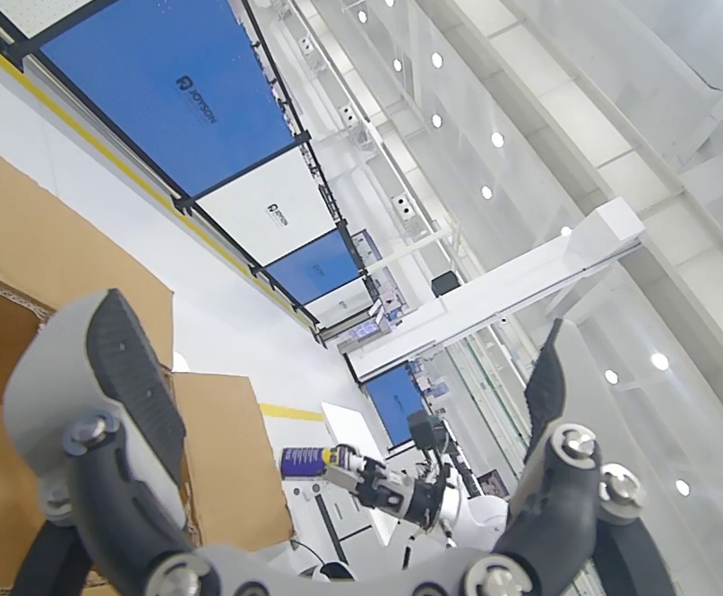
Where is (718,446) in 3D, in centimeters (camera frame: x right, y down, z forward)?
(467.0, 195.3, 553.6)

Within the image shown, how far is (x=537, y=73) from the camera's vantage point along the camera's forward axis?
577.5cm

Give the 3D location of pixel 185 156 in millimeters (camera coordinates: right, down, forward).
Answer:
(-1217, -987, 2902)

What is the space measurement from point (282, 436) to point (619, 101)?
18.401 feet

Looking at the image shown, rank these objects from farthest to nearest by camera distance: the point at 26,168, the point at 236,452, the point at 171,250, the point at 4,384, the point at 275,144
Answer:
the point at 275,144
the point at 171,250
the point at 26,168
the point at 236,452
the point at 4,384

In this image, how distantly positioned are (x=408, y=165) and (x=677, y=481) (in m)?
6.67

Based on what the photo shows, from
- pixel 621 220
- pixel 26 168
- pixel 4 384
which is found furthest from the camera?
pixel 621 220

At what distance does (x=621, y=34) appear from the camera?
4919mm

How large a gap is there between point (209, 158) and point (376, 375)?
4845mm

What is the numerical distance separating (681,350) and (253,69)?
6.12 metres

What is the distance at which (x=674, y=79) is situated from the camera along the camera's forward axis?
15.257 feet

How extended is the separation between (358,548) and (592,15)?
6259mm

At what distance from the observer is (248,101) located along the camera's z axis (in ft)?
9.09

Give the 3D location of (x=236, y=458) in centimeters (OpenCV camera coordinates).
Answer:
(-15.6, 20.3, 52.7)

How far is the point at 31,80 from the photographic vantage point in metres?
1.97

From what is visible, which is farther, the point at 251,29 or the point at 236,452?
the point at 251,29

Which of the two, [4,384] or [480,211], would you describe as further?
[480,211]

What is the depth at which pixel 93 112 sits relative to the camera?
2.32m

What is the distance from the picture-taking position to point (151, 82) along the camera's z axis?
2.36m

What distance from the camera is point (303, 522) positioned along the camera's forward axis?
2.75 meters

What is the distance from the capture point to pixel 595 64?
541.1 centimetres

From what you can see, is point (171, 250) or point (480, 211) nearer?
point (171, 250)

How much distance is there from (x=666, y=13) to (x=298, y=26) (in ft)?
20.07
